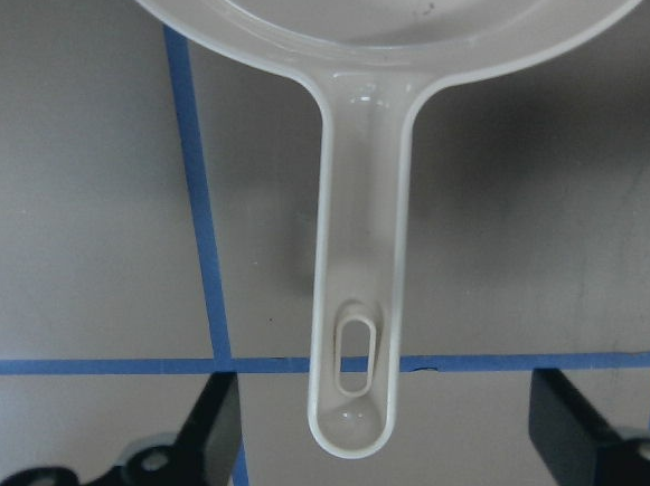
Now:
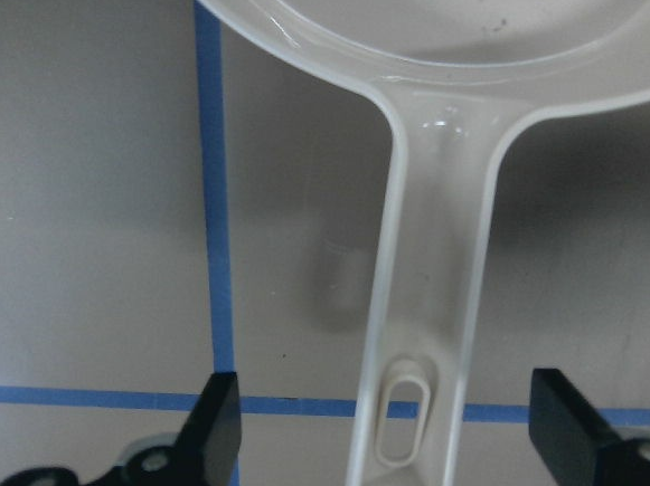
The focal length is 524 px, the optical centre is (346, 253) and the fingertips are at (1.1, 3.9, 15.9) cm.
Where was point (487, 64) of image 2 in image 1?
[419, 44]
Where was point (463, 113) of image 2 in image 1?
[381, 87]
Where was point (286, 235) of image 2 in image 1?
[262, 210]
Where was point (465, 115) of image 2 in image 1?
[383, 89]
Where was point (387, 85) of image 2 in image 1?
[313, 68]
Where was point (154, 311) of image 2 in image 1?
[154, 285]
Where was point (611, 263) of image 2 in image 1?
[558, 217]
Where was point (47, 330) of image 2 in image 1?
[64, 308]
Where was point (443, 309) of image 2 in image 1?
[381, 257]
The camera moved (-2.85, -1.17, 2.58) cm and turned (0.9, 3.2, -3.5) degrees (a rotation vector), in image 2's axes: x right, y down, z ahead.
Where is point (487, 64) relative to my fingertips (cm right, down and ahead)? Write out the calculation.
In image 1: (419, 44)
Lens distortion: small
Corrected for the turn = (419, 44) rotated by (-0.9, -3.2, 3.5) degrees = (401, 59)
Disparity in x = 401 - 487 = -86 px
Pixels from centre = 401 - 346 = 55 px
Depth = (focal length × move right - pixels from centre × move ahead) / disparity = (524 × (-2.85) - 55 × 2.58) / (-86) = (-1493.4 - 141.9) / (-86) = -1635.3 / (-86) = 19.0 cm
Right of the camera = (x - centre x) × depth / focal length = (487 - 346) × 19.0 / 524 = 5.1 cm
Down from the camera = (y - centre y) × depth / focal length = (64 - 253) × 19.0 / 524 = -6.9 cm
From the fingertips = (right, down, depth) - fingertips = (5.1, -6.9, 19.0) - (1.1, 3.9, 15.9) = (4.0, -10.8, 3.1) cm
Is that point where the fingertips would close? no
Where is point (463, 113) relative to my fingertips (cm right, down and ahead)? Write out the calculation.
In image 1: (381, 87)
Lens distortion: small
Corrected for the turn = (381, 87) rotated by (-0.9, -3.2, 3.5) degrees = (361, 98)
Disparity in x = 361 - 463 = -102 px
Pixels from centre = 361 - 346 = 15 px
Depth = (focal length × move right - pixels from centre × move ahead) / disparity = (524 × (-2.85) - 15 × 2.58) / (-102) = (-1493.4 - 38.7) / (-102) = -1532.1 / (-102) = 15.0 cm
Right of the camera = (x - centre x) × depth / focal length = (463 - 346) × 15.0 / 524 = 3.3 cm
Down from the camera = (y - centre y) × depth / focal length = (113 - 253) × 15.0 / 524 = -4.0 cm
From the fingertips = (right, down, depth) - fingertips = (3.3, -4.0, 15.0) - (1.1, 3.9, 15.9) = (2.2, -7.9, -0.9) cm
Is that point where the fingertips would close? no
